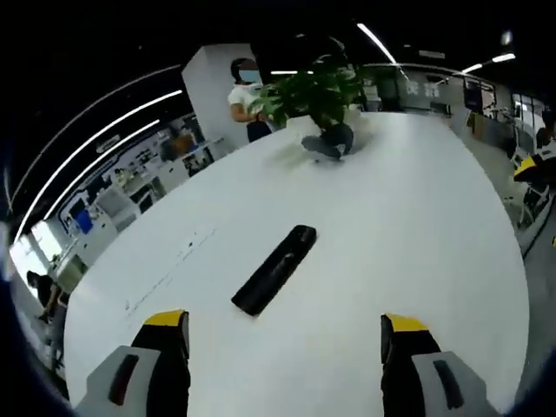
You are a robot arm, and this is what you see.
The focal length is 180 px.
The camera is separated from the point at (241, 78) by 43 in.
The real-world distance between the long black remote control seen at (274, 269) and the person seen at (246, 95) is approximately 54 in.
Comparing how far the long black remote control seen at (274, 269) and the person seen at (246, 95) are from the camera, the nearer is the long black remote control.
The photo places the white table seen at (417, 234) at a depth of 8 in.
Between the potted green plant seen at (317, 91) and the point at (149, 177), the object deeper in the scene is the point at (149, 177).
